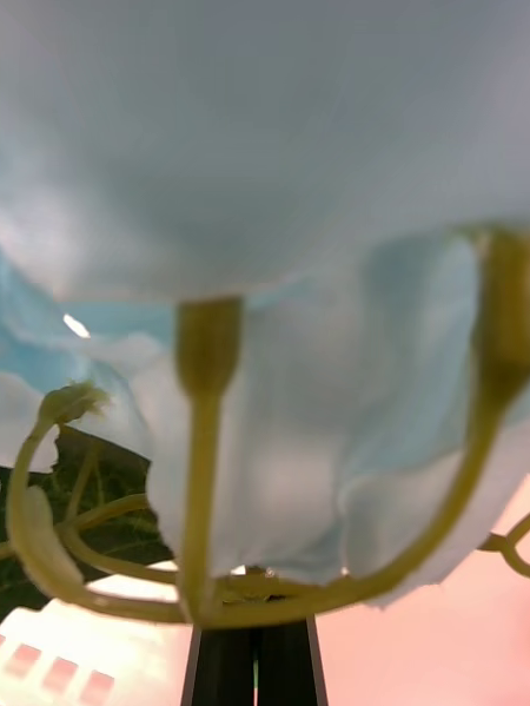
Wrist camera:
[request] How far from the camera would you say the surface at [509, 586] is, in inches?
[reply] Around 11.4 in
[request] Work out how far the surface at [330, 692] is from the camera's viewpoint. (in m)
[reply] Around 0.306 m
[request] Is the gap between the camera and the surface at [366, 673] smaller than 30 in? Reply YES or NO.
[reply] YES
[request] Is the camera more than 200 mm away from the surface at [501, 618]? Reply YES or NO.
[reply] YES
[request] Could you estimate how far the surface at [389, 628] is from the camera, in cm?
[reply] Around 29.9 cm
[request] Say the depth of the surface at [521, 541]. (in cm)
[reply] Around 28.7 cm
